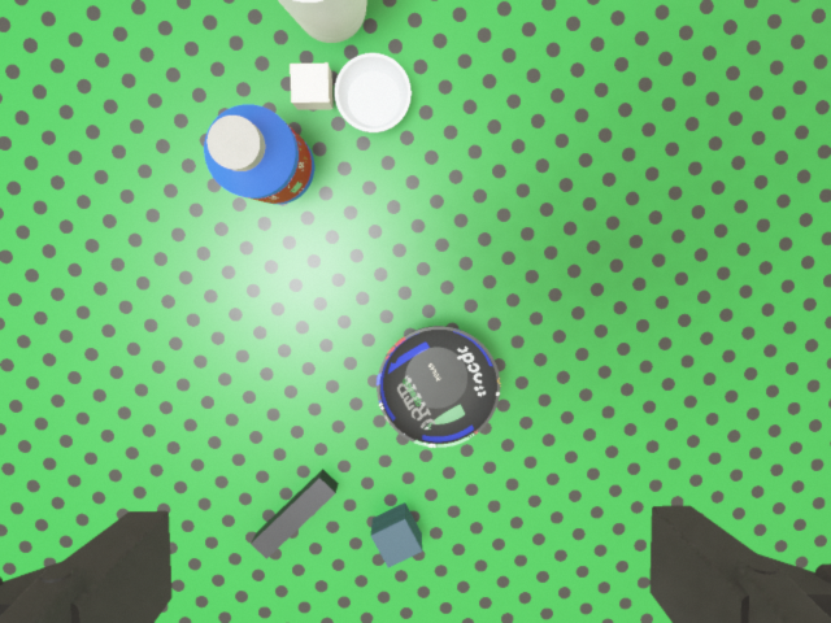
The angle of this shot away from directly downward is 7 degrees.
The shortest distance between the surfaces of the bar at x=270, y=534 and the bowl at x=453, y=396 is 7.4 cm.
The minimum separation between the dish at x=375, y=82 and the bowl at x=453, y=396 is 14.7 cm.
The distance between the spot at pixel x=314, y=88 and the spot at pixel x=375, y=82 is 5.0 cm.
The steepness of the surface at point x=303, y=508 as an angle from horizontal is 0 degrees.
